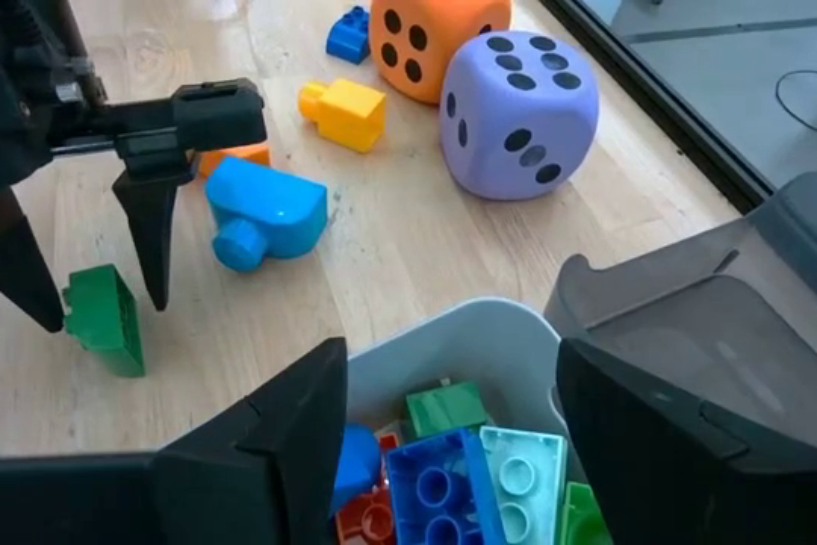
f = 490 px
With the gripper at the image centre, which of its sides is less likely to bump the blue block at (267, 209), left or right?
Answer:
Right
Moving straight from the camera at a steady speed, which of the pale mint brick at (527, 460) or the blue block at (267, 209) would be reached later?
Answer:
The blue block
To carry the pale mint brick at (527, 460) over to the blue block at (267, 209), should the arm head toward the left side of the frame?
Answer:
Yes
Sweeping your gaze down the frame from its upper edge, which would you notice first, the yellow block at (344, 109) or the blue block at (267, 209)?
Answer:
The yellow block
